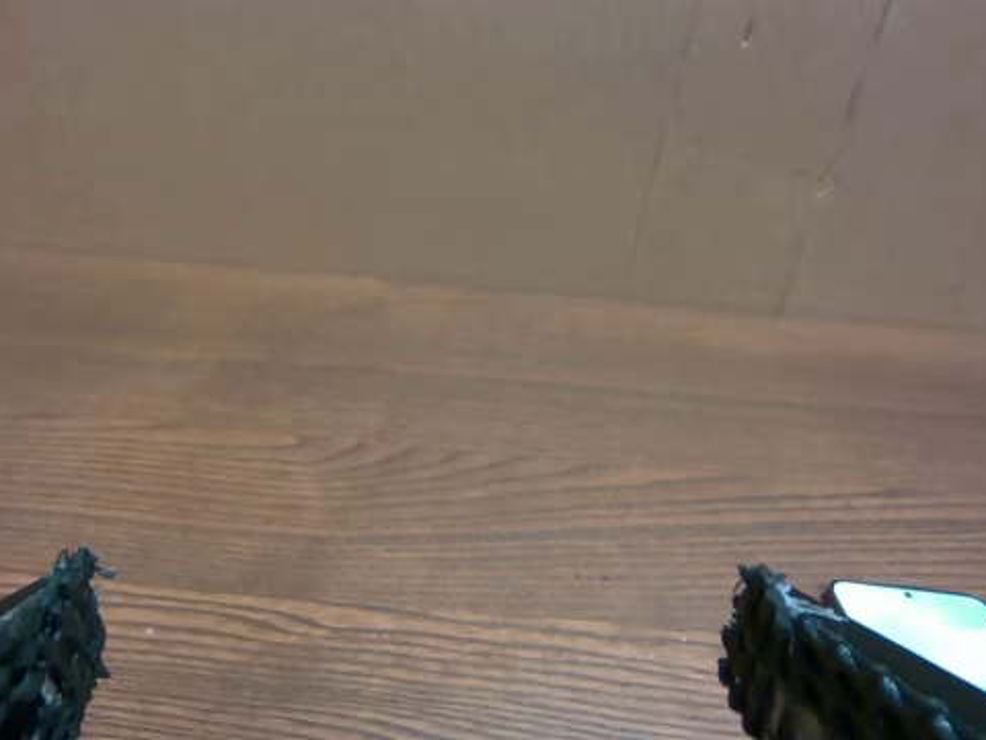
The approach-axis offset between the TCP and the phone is 15.1 cm.
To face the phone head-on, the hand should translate 24.0 cm right and 16.6 cm down.
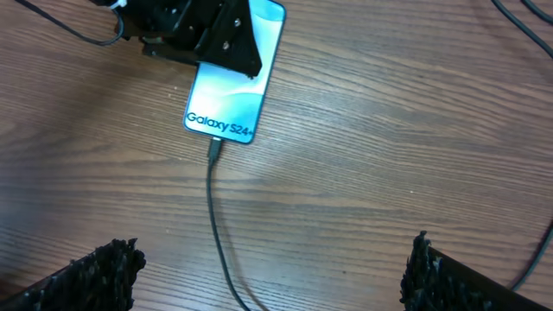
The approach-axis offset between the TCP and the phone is 23.2 cm.
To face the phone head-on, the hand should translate 5.2 cm left and 0.4 cm up.
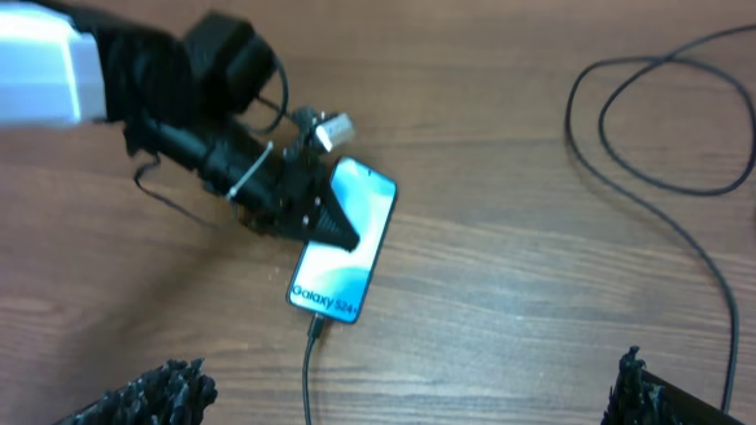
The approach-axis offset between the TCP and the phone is 28.3 cm.
